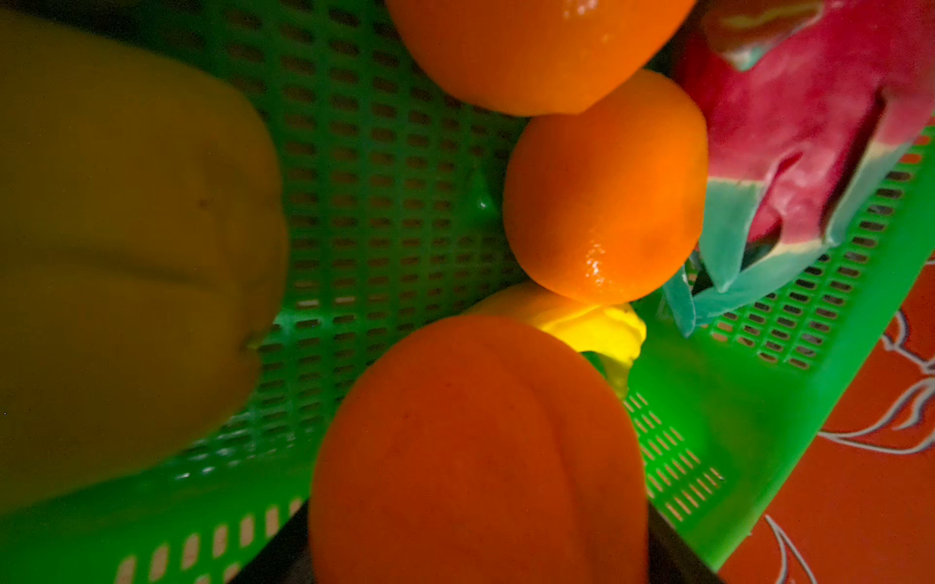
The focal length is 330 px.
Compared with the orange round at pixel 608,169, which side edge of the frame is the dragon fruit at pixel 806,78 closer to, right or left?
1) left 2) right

2

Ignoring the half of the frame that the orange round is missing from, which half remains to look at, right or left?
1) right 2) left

1

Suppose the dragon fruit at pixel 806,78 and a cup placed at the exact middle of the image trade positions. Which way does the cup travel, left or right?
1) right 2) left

1

